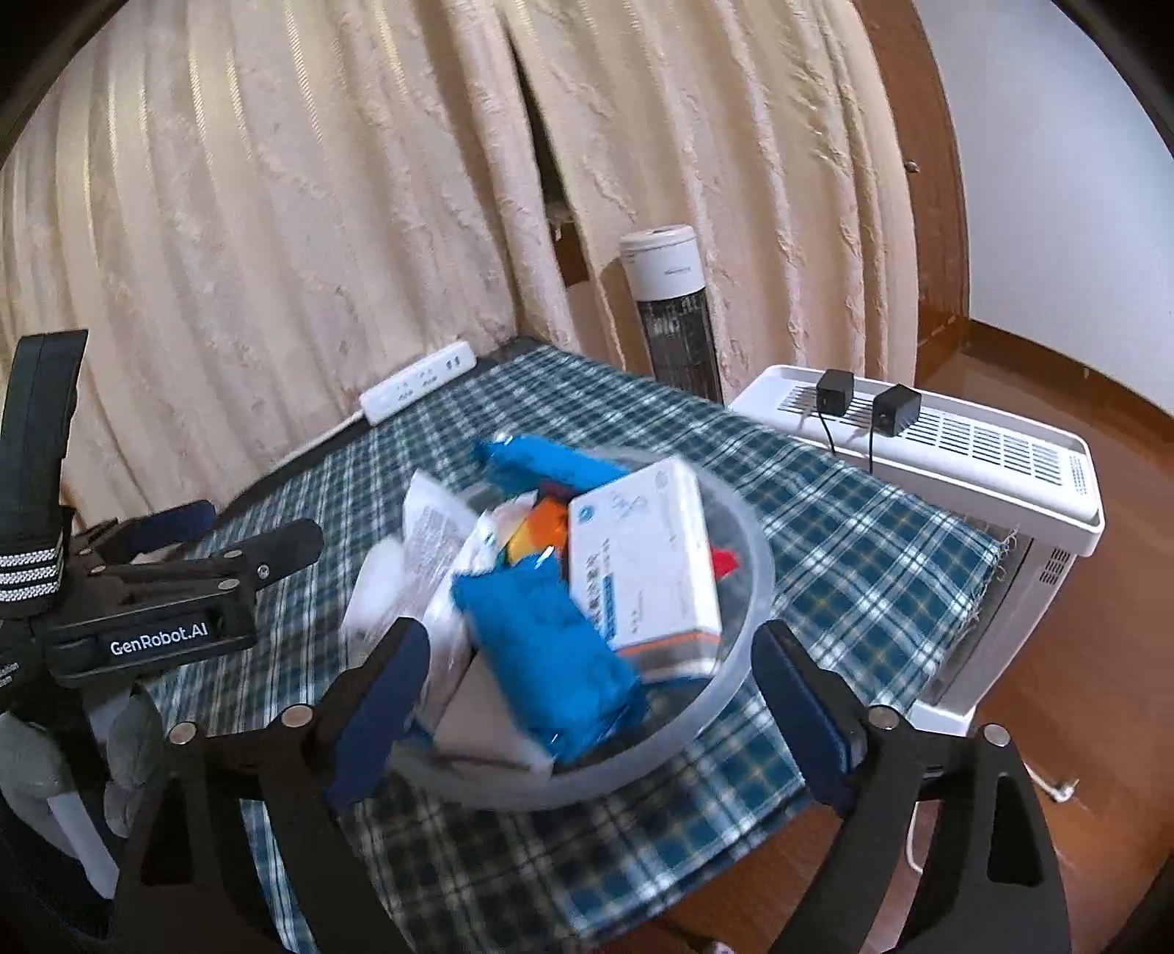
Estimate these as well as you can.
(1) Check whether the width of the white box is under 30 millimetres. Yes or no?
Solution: No
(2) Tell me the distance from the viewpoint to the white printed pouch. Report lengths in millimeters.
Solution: 217
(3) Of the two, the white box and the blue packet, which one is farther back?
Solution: white box
